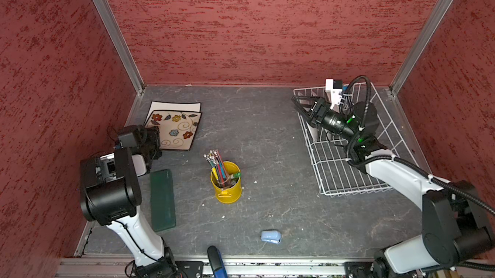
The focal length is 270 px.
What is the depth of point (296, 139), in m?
1.06
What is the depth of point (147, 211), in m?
0.87
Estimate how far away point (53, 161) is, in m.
0.74
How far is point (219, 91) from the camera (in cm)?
123.3
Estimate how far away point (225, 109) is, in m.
1.16
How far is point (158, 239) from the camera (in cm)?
66.1
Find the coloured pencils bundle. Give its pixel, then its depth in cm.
(223, 178), 84.2 cm
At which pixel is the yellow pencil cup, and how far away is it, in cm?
(230, 194), 82.7 cm
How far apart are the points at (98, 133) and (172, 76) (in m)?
0.42
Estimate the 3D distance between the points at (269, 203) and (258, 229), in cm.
9.3
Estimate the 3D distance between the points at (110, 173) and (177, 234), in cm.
37.1
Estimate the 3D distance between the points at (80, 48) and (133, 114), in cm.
40.7
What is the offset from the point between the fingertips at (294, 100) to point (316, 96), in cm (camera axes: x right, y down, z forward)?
5.1, -0.8, -7.2
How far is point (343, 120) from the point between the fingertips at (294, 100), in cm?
15.0
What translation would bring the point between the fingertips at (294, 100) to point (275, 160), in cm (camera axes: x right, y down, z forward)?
-4.0, 21.5, 21.8
